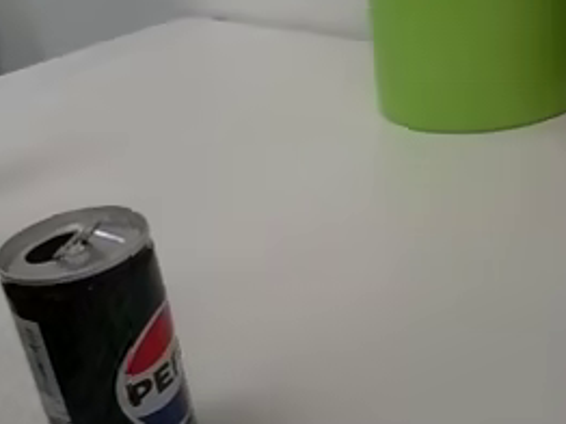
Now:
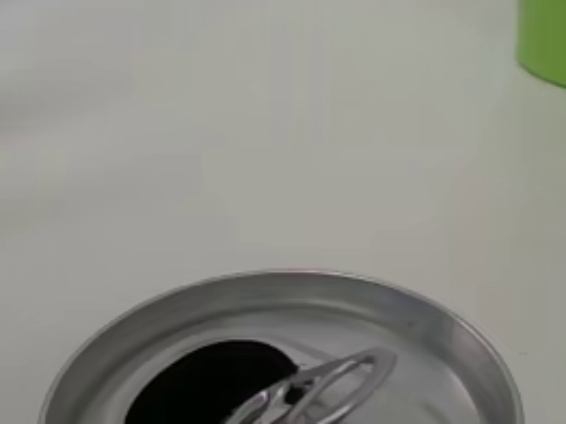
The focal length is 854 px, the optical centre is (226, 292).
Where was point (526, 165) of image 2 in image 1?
[359, 180]
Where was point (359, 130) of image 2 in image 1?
[258, 167]
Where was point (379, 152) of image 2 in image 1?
[267, 180]
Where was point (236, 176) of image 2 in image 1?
[170, 202]
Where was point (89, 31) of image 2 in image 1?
[86, 113]
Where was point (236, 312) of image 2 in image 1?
[70, 218]
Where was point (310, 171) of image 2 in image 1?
[218, 195]
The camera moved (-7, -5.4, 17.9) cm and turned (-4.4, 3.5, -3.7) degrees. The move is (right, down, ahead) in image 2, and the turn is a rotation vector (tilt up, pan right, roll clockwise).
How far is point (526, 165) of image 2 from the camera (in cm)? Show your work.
Match in image 1: (359, 180)
Lens distortion: small
Without the rotation = (359, 180) rotated by (4.4, -3.5, 3.7) degrees = (316, 121)
Disparity in x = 316 - 526 = -210 px
Pixels from centre = 316 - 226 = 90 px
Depth = (focal length * move right - pixels from centre * move ahead) / disparity = (854 * (-7) - 90 * 17.9) / (-210) = (-5978 - 1611) / (-210) = -7589 / (-210) = 36.1 cm
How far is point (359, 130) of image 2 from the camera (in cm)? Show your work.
Match in image 1: (258, 167)
Lens distortion: small
Without the rotation = (258, 167) rotated by (4.4, -3.5, 3.7) degrees = (216, 100)
Disparity in x = 216 - 359 = -143 px
Pixels from centre = 216 - 226 = -10 px
Depth = (focal length * move right - pixels from centre * move ahead) / disparity = (854 * (-7) - (-10) * 17.9) / (-143) = (-5978 - (-179)) / (-143) = -5799 / (-143) = 40.6 cm
